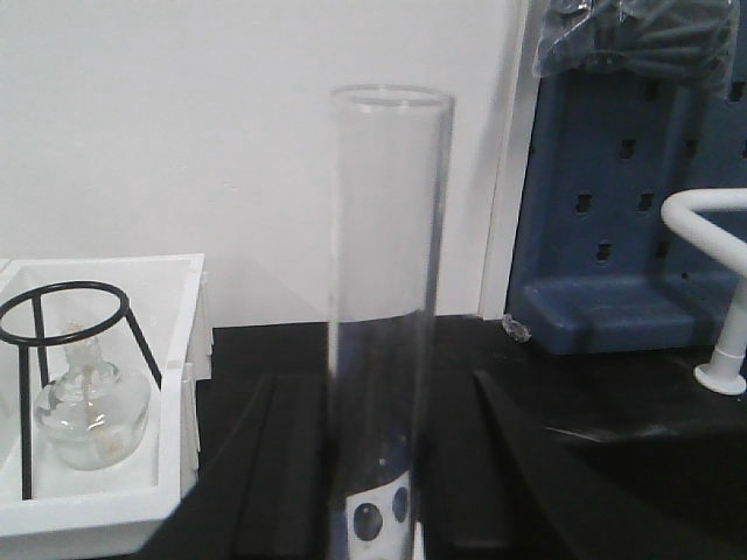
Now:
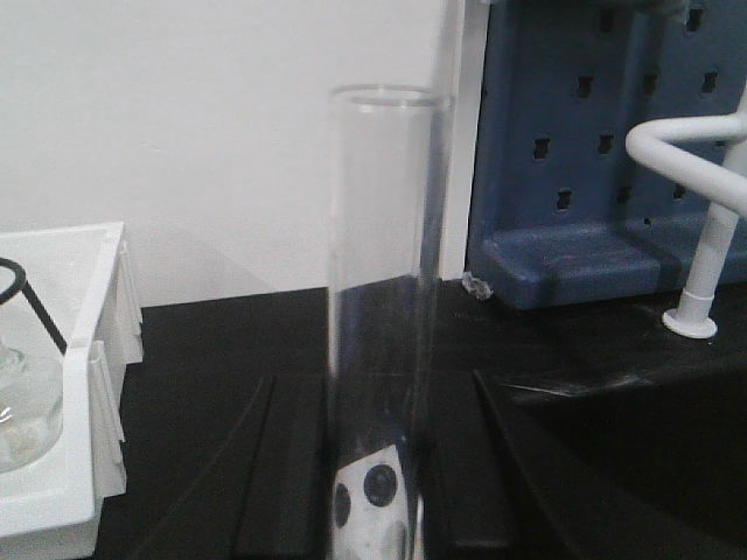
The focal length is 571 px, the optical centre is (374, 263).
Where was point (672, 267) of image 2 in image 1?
[706, 323]
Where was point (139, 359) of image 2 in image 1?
[208, 377]
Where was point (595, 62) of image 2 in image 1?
[639, 127]
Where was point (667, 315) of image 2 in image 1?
[698, 370]
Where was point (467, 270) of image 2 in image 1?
[507, 312]
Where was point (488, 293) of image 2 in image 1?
[526, 336]
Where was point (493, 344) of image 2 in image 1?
[528, 386]
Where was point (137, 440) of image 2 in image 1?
[206, 450]
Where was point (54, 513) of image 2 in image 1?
[147, 509]
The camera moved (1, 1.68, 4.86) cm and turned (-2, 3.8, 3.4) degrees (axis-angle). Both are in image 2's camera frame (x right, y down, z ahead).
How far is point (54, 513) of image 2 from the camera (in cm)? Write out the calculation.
In image 1: (147, 509)
Lens distortion: small
Corrected for the turn = (147, 509) rotated by (2, -3.8, -3.4) degrees = (121, 506)
Parallax in x = 121 - 54 = 67 px
Pixels from centre = 121 - 374 = -253 px
Depth = (focal length × move right - pixels from centre × move ahead) / parallax = (571 × 1 - (-253) × 4.86) / 67 = (571 - (-1229.58)) / 67 = 1800.58 / 67 = 26.9 cm
